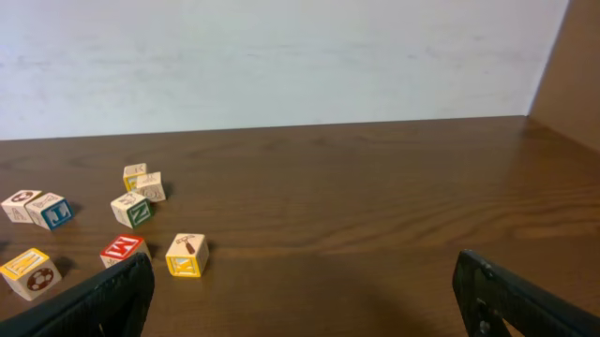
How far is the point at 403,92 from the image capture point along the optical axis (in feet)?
1.901

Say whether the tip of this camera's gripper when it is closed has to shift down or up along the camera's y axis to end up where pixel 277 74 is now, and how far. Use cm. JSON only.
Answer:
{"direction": "up", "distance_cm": 20.0}

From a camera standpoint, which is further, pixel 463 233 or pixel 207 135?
pixel 207 135

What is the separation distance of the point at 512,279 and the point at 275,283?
24.7 centimetres

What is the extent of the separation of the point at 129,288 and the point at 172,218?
31.5cm

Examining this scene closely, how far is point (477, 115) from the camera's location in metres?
0.637

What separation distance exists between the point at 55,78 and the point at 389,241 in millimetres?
606

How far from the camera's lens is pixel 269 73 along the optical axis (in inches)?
21.19

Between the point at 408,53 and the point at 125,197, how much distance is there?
0.506 m

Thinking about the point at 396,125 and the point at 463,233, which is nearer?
the point at 463,233

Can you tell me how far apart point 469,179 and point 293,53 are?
34.4 cm

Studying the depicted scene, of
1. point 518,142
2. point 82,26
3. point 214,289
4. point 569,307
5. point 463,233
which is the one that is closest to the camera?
point 569,307

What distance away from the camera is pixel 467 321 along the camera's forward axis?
8.9cm

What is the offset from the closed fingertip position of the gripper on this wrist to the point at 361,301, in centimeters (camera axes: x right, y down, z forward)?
(5.8, 8.7, 17.9)

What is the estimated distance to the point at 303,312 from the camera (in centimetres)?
26.7

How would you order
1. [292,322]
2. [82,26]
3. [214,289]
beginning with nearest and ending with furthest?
1. [292,322]
2. [214,289]
3. [82,26]

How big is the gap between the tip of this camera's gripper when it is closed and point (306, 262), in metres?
0.229

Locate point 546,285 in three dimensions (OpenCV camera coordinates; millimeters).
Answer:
(233, 112, 282)

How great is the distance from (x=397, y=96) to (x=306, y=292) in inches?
17.06

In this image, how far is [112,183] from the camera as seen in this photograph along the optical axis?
1.454 feet

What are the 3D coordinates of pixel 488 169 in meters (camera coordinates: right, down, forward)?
(0.293, 0.004, 0.461)

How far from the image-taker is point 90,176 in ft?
1.514

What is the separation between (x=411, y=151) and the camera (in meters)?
0.516

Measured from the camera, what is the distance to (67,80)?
0.528 metres

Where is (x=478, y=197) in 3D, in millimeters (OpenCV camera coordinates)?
(241, 41, 401)

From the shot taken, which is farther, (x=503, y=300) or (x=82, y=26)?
(x=82, y=26)

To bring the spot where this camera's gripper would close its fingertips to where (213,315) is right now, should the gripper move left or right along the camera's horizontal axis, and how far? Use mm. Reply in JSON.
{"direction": "left", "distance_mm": 73}
